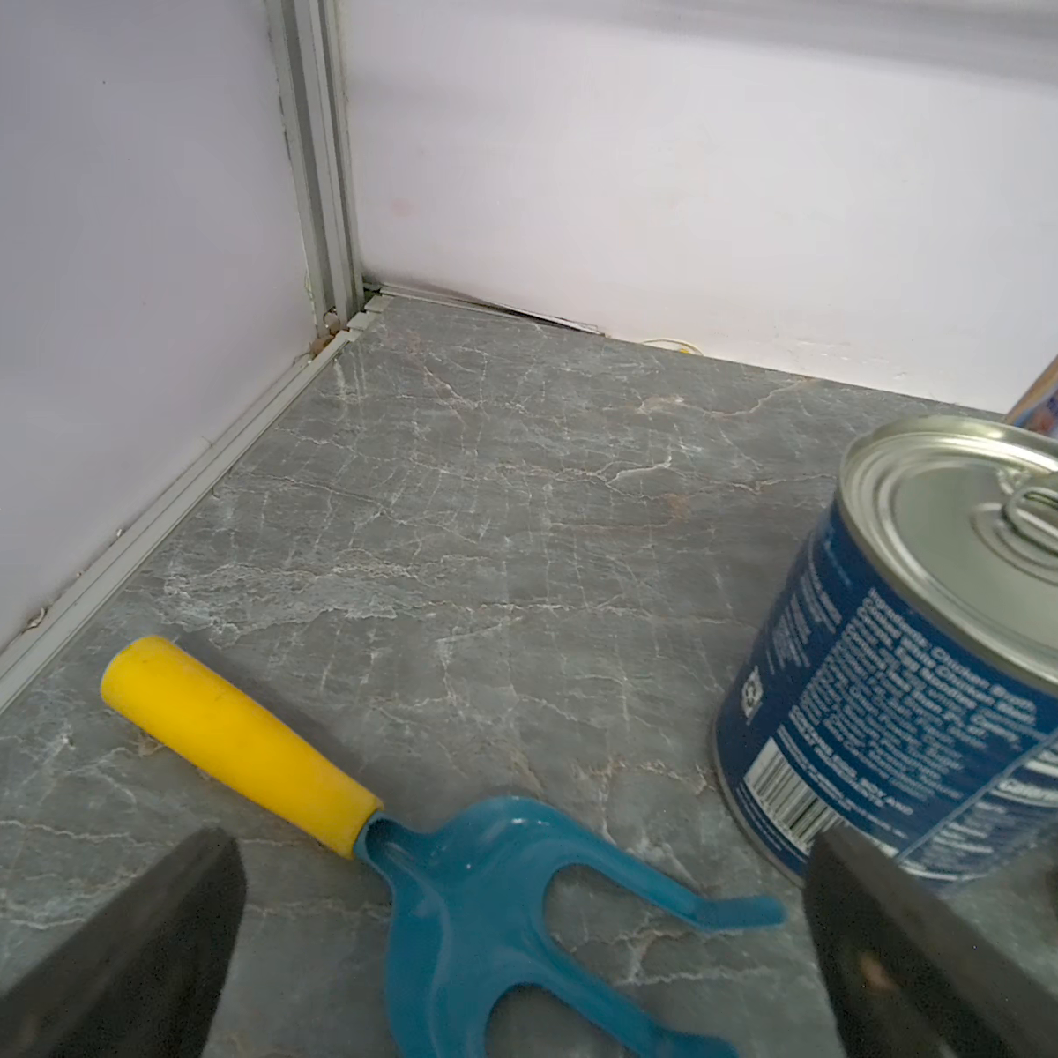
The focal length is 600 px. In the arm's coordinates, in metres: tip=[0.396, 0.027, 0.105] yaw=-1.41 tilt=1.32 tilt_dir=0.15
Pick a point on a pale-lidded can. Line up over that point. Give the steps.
Pale-lidded can: at (1020, 633)
Where the gripper would land: (490, 1003)
Gap right in the image ~ 0.098 m
Gap up in the image ~ 0.035 m
Image right, in the arm's axes = (cos(yaw), sin(yaw)) = (cos(-1.41), sin(-1.41)) = (0.160, -0.987)
Image up, in the arm's axes = (-sin(yaw), cos(yaw)) = (0.987, 0.160)
Move = gap right * image right + gap up * image up = 0.098 * (0.160, -0.987) + 0.035 * (0.987, 0.160) = (0.050, -0.091) m
Goal = tip + move = (0.396, 0.027) + (0.050, -0.091) = (0.446, -0.064) m
Distance to move = sqrt(0.050**2 + (-0.091)**2) = 0.104 m
Lined up before moving (within 0.02 m)? 0.104 >= 0.02, so no
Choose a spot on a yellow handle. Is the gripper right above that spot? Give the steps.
Yellow handle: at (162, 689)
Where the gripper would land: (490, 1003)
Gap right in the image ~ -0.108 m
Gap up in the image ~ 0.072 m
Image right, in the arm's axes = (cos(yaw), sin(yaw)) = (cos(-1.41), sin(-1.41)) = (0.160, -0.987)
Image up, in the arm's axes = (-sin(yaw), cos(yaw)) = (0.987, 0.160)
Move = gap right * image right + gap up * image up = -0.108 * (0.160, -0.987) + 0.072 * (0.987, 0.160) = (0.054, 0.118) m
Goal = tip + move = (0.396, 0.027) + (0.054, 0.118) = (0.450, 0.145) m
Distance to move = sqrt(0.054**2 + 0.118**2) = 0.130 m
Lined up (within 0.02 m)? 0.130 >= 0.02, so no
